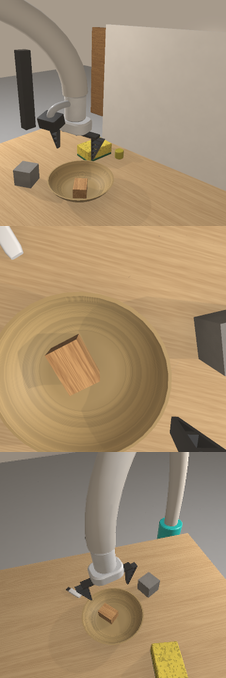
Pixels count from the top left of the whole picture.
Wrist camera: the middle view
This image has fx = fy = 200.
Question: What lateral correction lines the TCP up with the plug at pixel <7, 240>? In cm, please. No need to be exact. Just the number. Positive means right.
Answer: -7

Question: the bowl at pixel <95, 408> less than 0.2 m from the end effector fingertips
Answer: Yes.

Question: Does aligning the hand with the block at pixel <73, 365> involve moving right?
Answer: No.

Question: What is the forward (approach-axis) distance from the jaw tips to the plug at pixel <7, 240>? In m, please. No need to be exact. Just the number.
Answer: 0.10

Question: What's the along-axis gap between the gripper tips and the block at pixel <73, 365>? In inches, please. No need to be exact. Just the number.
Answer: 3

